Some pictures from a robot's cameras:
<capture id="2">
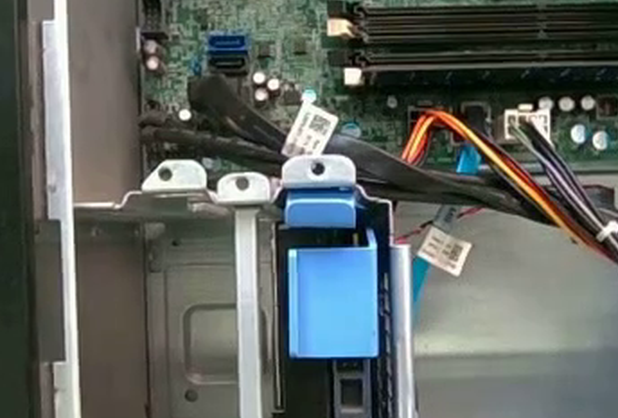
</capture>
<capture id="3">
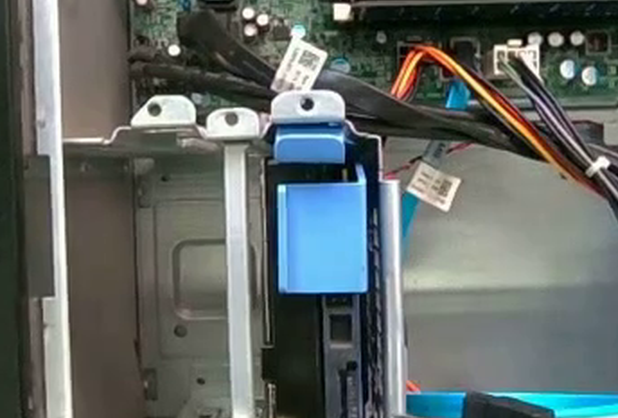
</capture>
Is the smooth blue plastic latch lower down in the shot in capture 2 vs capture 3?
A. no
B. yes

B

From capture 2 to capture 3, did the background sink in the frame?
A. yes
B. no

B

